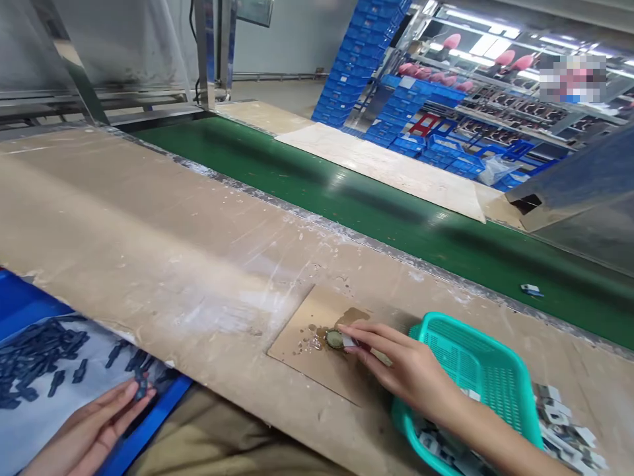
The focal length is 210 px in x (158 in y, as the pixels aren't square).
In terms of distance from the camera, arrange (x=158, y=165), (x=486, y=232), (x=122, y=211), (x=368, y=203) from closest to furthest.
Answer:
(x=122, y=211) → (x=158, y=165) → (x=368, y=203) → (x=486, y=232)

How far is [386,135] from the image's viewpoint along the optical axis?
2.92m

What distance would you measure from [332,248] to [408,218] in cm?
31.5

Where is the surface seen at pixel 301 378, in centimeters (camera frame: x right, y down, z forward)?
(-2.1, 23.9, 27.0)

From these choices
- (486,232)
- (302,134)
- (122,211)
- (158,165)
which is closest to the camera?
(122,211)

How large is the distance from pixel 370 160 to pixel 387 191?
263mm

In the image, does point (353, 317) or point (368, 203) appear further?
point (368, 203)

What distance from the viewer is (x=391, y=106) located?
2553 millimetres

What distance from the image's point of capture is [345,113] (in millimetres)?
2774

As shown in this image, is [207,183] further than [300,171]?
No

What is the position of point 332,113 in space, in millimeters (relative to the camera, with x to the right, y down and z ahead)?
(173, -2085, 2725)

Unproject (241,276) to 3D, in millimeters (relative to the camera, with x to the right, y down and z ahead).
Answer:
(-128, 85, 337)

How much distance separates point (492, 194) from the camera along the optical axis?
1.09m

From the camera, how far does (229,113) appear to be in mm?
787

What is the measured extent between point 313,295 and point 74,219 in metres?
0.44

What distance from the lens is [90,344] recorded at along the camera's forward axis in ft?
1.10

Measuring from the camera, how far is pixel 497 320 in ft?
1.60

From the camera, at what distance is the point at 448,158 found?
3234 mm

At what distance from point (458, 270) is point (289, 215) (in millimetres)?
425

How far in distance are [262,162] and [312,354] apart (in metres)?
0.66

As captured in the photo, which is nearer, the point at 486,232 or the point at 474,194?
the point at 486,232

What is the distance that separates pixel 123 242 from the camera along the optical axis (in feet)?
0.97

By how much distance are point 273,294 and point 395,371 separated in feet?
0.63
